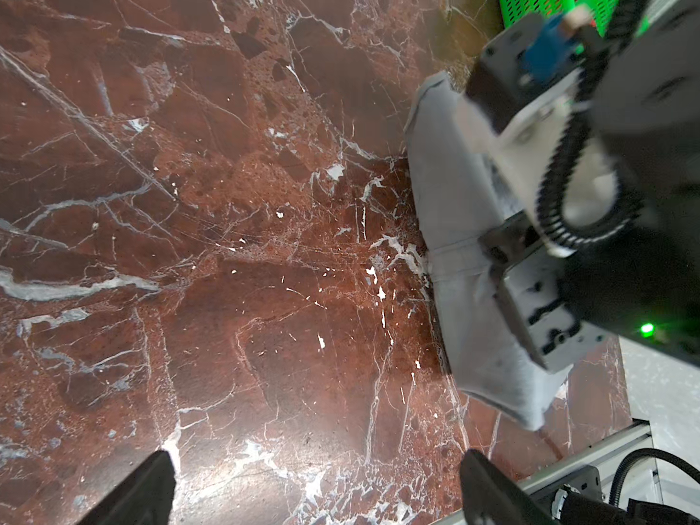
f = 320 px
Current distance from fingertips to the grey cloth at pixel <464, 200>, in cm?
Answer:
~25.4cm
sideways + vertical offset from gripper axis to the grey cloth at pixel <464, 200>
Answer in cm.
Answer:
13.0cm right, 2.5cm up
